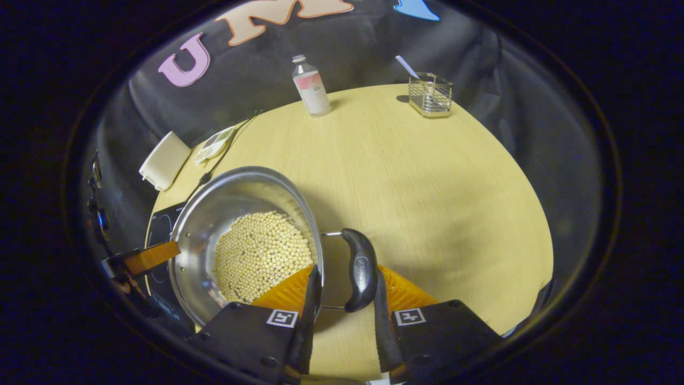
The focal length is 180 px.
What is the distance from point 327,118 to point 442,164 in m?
0.290

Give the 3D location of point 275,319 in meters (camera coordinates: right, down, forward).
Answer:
(-0.034, 0.069, 0.060)

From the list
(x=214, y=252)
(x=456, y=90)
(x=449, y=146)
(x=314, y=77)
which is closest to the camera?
(x=214, y=252)

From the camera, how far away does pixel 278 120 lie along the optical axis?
1.443ft

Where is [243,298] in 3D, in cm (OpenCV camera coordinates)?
(-13.9, 16.0, 17.1)

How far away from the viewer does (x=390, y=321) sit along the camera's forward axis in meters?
0.064

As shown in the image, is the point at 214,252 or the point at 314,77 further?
the point at 314,77

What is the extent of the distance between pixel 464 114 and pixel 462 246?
37.3 centimetres

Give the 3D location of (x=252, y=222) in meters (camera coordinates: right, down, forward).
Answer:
(-0.135, 0.042, 0.231)

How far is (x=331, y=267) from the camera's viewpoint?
19.1 centimetres

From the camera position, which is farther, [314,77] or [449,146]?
[314,77]

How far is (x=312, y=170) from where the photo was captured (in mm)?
290

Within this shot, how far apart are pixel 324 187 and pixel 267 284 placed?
180mm

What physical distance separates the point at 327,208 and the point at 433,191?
0.507ft

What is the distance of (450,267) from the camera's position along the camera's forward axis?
0.161m

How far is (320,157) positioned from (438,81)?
342mm

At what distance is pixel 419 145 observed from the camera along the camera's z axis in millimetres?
273

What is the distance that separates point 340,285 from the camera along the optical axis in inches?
6.99

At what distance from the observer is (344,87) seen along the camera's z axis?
1.524 ft

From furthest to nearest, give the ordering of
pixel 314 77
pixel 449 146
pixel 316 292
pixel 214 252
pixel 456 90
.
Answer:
pixel 456 90 → pixel 314 77 → pixel 449 146 → pixel 214 252 → pixel 316 292

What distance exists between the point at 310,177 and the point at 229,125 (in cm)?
56.1

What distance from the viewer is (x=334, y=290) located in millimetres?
174

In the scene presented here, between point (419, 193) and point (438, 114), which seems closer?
point (419, 193)
